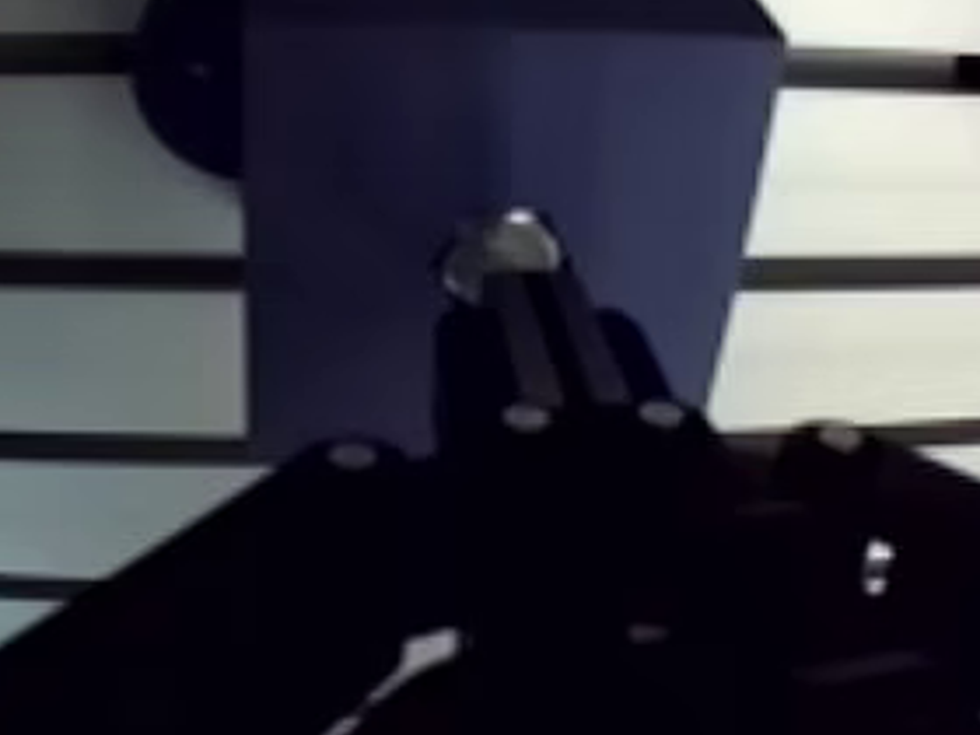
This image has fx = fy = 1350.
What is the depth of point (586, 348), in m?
0.153
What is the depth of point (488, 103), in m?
0.180
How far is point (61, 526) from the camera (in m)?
0.320
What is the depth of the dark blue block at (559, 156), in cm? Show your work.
Physical size ~ 7.3 cm
Edges: (247, 163), (761, 153)
Size in pixels = sqrt((761 - 247)**2 + (163 - 153)**2) = 514 px
Distance from the camera = focal length * physical size / size in pixels = 1350 * 7.3 / 514 = 19.2 cm
